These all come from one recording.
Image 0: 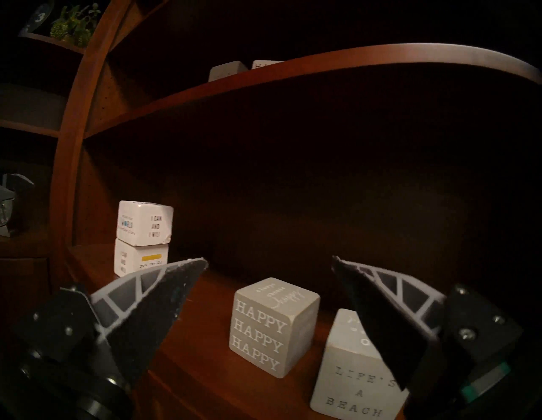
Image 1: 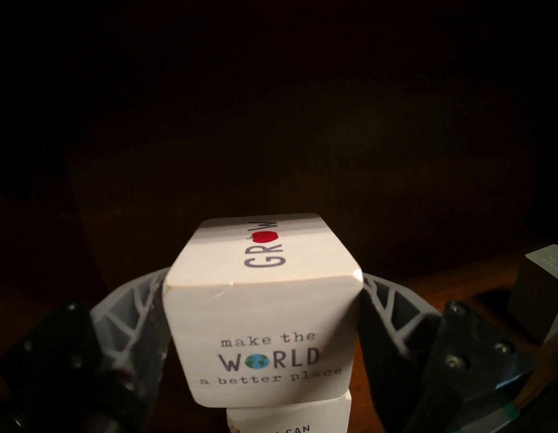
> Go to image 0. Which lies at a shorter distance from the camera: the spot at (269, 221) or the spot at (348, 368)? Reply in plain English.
The nearer one is the spot at (348, 368).
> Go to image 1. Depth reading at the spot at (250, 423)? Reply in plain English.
Estimated at 120mm.
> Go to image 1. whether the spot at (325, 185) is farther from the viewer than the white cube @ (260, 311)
Yes.
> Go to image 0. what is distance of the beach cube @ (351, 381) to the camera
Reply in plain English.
137mm or so.
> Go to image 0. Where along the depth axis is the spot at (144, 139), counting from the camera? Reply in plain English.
Roughly 432mm.
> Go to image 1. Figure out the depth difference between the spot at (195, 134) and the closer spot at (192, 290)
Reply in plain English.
Depth difference is 211mm.
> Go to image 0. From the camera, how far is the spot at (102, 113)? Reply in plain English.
It's 511mm away.
